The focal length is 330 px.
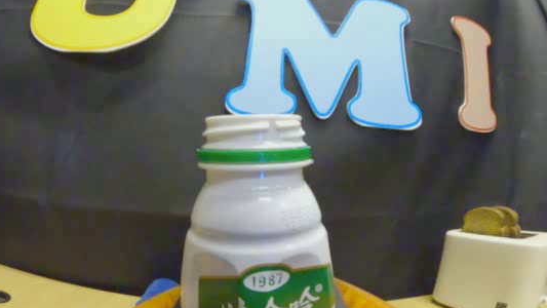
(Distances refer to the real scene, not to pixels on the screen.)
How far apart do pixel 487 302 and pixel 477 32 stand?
0.71m

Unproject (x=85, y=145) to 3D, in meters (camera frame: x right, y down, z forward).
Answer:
(-0.312, -0.014, 0.483)

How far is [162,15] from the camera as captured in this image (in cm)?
51.4

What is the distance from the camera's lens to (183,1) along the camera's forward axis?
531 mm

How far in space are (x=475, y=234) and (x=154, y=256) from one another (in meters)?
0.56

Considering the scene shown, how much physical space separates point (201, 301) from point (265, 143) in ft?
0.22

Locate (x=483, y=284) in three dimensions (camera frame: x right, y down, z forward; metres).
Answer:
(0.359, 0.253, 0.432)

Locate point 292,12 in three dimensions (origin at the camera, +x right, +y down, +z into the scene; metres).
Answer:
(0.040, -0.299, 0.563)

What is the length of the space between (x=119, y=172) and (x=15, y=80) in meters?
0.29

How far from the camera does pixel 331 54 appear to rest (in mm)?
570

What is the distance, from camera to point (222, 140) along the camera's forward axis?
106 millimetres

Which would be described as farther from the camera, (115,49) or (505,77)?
(505,77)

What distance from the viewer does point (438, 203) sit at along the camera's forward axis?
613 millimetres

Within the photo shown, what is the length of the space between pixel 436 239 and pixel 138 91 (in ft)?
2.18

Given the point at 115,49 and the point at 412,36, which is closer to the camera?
the point at 115,49

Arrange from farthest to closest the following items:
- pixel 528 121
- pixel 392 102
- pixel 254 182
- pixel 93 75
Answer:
pixel 528 121, pixel 392 102, pixel 93 75, pixel 254 182

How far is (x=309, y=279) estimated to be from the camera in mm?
104

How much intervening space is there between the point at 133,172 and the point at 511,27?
1084 mm

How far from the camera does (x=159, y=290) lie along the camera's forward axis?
483 mm

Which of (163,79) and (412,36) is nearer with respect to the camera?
(163,79)

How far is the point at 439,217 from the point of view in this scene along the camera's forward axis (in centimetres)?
61.2

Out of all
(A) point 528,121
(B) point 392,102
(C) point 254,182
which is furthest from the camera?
(A) point 528,121

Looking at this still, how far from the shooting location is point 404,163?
59.4 cm
